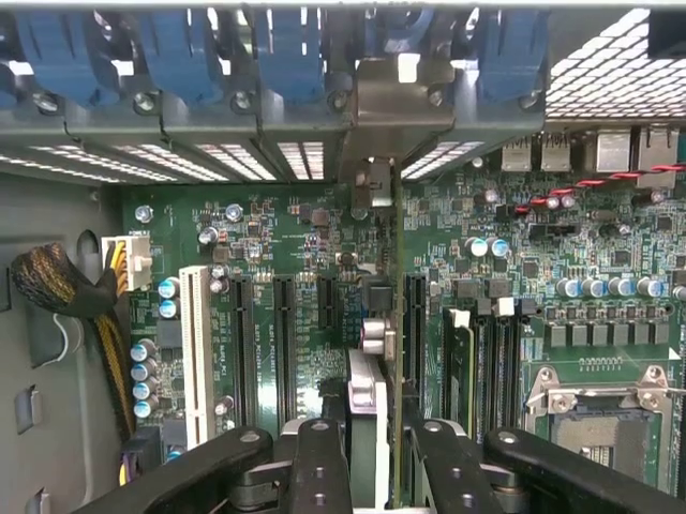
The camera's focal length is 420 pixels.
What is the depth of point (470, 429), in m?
0.203
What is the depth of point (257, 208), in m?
0.197
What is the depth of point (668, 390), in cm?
20.6
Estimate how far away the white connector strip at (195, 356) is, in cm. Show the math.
Real size ~ 1.2 cm
Edges: (183, 357), (211, 356)
Size in pixels = sqrt((211 - 183)**2 + (357 - 356)**2) = 28 px
Depth = focal length * real size / size in pixels = 420 * 1.2 / 28 = 18.0 cm
